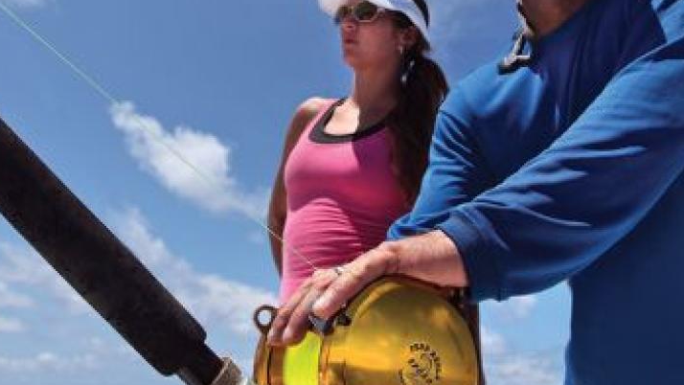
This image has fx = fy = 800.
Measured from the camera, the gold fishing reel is 24.3 inches away.
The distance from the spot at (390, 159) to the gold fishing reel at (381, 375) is 33.7 inches.
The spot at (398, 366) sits 24.5 inches from the camera.
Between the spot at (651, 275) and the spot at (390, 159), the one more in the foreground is the spot at (651, 275).
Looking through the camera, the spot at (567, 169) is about 25.9 inches away.
